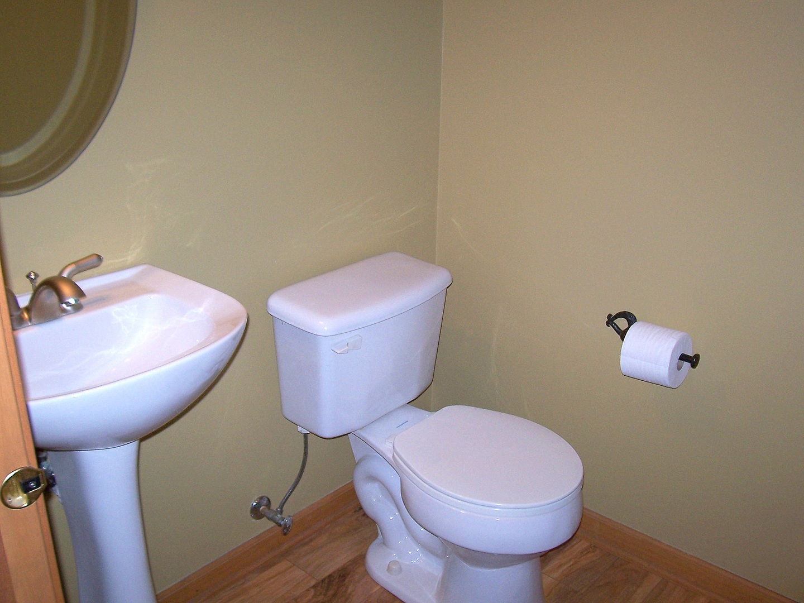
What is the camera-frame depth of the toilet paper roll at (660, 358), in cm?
172.0
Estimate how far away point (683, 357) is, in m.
1.73
